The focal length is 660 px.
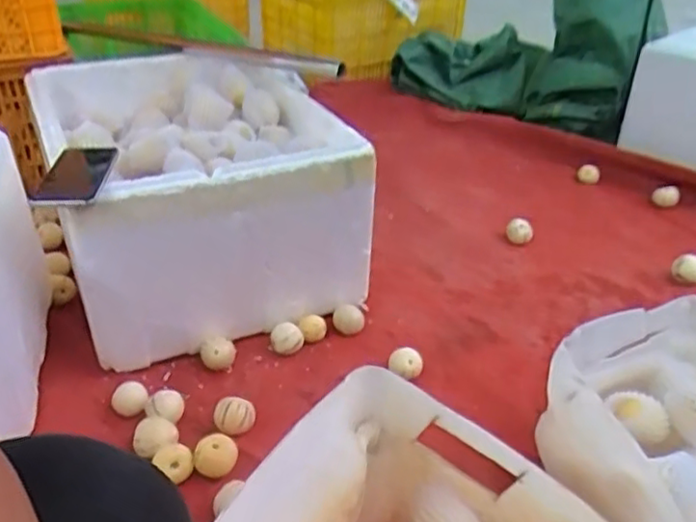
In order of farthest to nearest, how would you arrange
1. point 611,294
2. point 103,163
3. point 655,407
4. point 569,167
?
point 569,167, point 611,294, point 103,163, point 655,407

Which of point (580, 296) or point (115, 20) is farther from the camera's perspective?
point (115, 20)

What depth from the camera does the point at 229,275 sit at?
103.6 cm

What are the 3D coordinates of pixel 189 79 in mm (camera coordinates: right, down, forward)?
(-307, -352, 1288)

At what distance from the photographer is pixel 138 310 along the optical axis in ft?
3.314

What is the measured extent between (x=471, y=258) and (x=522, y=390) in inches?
14.19

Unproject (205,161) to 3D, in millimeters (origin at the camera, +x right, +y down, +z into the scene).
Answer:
(-216, -151, 1009)

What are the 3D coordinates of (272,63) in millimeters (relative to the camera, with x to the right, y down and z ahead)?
(-145, -381, 1277)

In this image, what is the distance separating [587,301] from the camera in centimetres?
119.1

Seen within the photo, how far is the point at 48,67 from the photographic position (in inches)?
50.44

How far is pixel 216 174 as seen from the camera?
3.031ft

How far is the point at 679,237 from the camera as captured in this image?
1.262 meters

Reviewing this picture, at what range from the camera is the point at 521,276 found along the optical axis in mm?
1241

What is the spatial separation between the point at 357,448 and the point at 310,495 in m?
0.090

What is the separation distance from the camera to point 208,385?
99.6 centimetres

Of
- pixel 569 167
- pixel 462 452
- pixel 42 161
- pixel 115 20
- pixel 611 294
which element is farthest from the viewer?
pixel 115 20

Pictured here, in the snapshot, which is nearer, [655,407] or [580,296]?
[655,407]

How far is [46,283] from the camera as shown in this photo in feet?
3.564

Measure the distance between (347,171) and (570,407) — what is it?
1.483 feet

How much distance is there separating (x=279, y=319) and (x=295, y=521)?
1.908ft

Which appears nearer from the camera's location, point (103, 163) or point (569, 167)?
point (103, 163)

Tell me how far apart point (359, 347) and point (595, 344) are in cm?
39.3

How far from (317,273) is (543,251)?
46.3 centimetres
